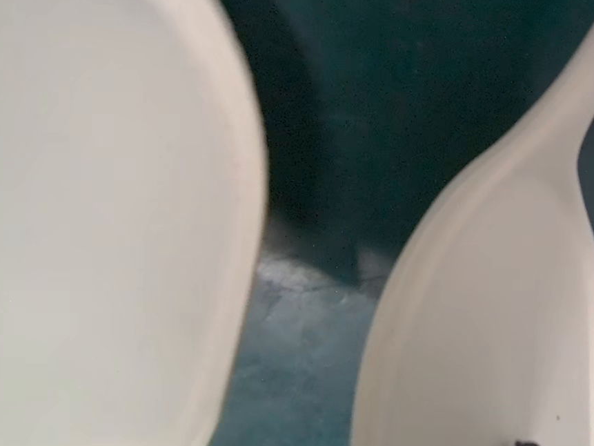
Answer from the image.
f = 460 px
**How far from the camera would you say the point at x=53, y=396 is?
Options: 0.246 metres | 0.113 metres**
0.113 metres

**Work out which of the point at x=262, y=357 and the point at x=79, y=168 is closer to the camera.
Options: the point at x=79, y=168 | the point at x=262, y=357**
the point at x=79, y=168

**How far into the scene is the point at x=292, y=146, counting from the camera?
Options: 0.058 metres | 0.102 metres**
0.102 metres

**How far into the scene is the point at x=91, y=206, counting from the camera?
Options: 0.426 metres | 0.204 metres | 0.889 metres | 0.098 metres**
0.098 metres

